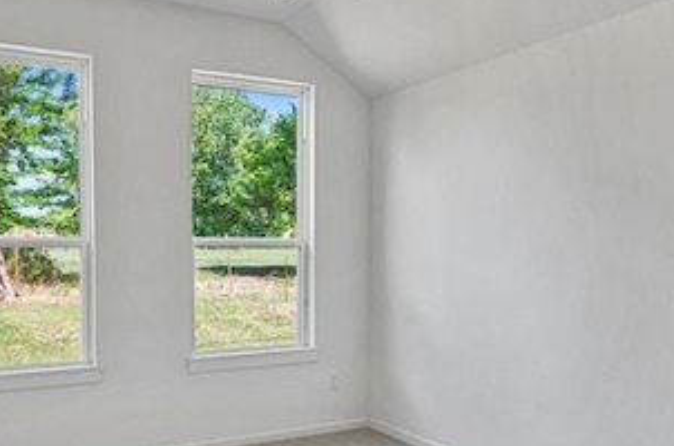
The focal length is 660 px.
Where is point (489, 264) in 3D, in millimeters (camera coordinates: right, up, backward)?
(838, -245, -3960)

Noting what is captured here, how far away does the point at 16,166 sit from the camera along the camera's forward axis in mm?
3504

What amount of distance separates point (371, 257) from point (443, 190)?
0.80 m

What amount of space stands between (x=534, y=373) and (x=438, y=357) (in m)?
0.71

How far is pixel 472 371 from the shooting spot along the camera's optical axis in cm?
402

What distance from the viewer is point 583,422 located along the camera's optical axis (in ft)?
11.2

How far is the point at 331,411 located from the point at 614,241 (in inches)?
86.1

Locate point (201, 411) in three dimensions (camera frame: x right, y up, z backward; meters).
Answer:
(-0.86, -1.19, -4.01)

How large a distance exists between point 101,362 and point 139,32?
1.96m

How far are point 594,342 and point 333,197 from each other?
192 cm

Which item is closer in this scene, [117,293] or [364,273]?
[117,293]

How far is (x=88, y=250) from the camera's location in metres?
3.68

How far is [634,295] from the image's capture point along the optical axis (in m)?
3.23

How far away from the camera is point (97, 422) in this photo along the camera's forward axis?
11.9 ft

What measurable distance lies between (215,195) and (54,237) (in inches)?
41.8

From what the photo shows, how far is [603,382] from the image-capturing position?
3336mm

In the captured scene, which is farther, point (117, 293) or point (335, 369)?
point (335, 369)

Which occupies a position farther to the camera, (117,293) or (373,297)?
(373,297)

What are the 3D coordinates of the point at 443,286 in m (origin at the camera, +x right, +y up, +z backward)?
(0.63, -0.40, -4.25)

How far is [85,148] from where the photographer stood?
3.69 meters

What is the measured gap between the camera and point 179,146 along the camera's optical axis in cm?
398
